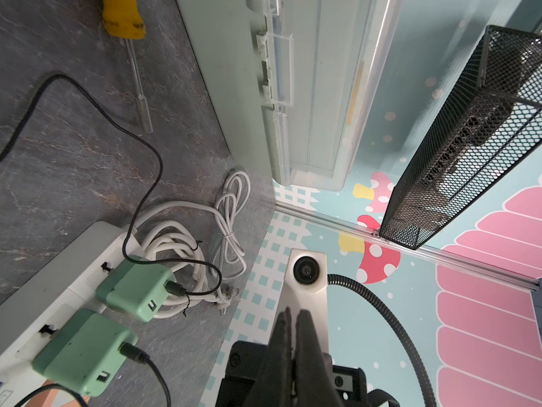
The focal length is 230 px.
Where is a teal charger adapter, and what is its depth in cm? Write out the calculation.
Location: (80, 361)
Opposite edges: (55, 332), (116, 372)
Span in pixels = sqrt((116 - 55)^2 + (372 - 332)^2) = 73 px
True span ≈ 5.2 cm
Depth = focal length * true span / span in pixels = 230 * 5.2 / 73 = 16.4 cm
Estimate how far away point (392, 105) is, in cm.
47.5
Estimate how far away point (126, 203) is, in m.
0.233
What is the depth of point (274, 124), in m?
0.284
